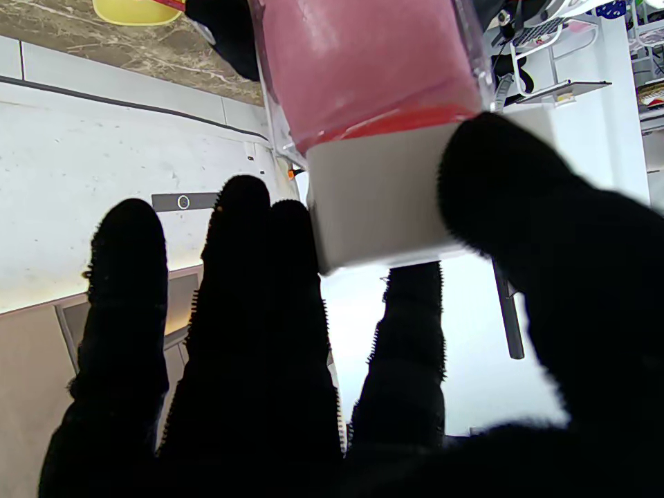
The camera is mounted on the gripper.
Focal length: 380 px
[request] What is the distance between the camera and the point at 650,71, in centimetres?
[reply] 229.9 centimetres
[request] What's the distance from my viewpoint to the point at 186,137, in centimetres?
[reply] 80.0 centimetres
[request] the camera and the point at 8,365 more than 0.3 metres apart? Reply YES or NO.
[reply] YES
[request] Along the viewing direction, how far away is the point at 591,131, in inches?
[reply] 75.6 inches
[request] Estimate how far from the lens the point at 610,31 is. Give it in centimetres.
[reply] 198.9 centimetres
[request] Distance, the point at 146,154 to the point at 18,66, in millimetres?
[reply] 240 millimetres
